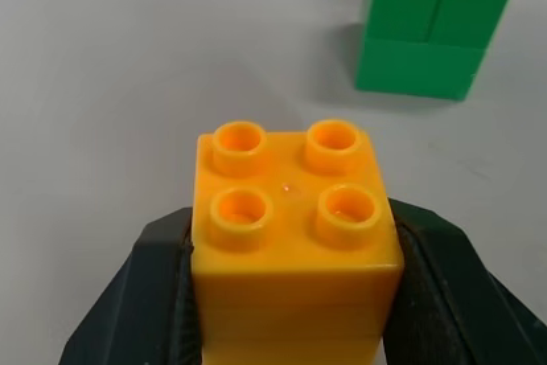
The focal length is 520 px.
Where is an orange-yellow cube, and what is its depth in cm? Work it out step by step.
Position in the image: (293, 274)
Edges: (193, 256), (402, 252)
Apparent size = sqrt((402 - 193)^2 + (256 - 252)^2) = 209 px
Real size: about 3.0 cm
Depth = focal length * real size / apparent size = 520 * 3.0 / 209 = 7.5 cm
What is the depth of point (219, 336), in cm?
8.4
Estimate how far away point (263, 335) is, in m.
0.084
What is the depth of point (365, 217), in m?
0.079
